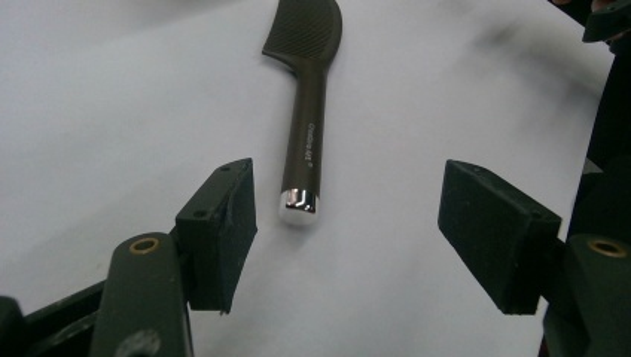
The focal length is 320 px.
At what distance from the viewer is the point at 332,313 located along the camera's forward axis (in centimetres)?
14.9

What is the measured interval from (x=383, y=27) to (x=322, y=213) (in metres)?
0.20

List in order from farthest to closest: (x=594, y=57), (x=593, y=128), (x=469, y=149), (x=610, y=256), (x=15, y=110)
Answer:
(x=594, y=57)
(x=593, y=128)
(x=469, y=149)
(x=15, y=110)
(x=610, y=256)

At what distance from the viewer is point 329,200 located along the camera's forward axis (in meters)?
0.18

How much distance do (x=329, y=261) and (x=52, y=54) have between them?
0.18m

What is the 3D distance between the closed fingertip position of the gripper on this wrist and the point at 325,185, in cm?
7.1

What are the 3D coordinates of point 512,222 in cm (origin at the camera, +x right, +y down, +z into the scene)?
(4.7, 1.0, 7.6)

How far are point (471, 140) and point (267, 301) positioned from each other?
0.19 metres

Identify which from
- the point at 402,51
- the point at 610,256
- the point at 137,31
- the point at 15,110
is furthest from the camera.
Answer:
the point at 402,51

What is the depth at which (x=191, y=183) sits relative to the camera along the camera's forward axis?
15.8cm

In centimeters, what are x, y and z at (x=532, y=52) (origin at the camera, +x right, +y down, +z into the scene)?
(23.9, -14.0, 35.5)

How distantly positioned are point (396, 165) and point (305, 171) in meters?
0.08

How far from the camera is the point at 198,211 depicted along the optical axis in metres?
0.07

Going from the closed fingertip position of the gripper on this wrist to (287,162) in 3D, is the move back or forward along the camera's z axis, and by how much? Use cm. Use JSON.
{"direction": "forward", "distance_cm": 5.2}

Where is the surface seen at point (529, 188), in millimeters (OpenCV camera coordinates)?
(160, 7, 240)

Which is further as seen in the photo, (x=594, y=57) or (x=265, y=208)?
(x=594, y=57)

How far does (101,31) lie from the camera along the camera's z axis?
185mm

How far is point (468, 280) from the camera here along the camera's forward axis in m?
0.18

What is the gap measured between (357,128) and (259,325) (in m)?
0.13

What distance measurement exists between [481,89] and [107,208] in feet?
0.96

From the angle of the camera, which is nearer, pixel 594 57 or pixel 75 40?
pixel 75 40

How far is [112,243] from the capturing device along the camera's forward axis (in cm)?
13.4

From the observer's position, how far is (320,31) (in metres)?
0.24

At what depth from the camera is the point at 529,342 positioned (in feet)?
0.57

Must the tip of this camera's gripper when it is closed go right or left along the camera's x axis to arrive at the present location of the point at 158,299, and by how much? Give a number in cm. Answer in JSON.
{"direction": "left", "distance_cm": 3.7}

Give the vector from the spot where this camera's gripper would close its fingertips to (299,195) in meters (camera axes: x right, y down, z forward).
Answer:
(-0.017, 0.006, 0.038)
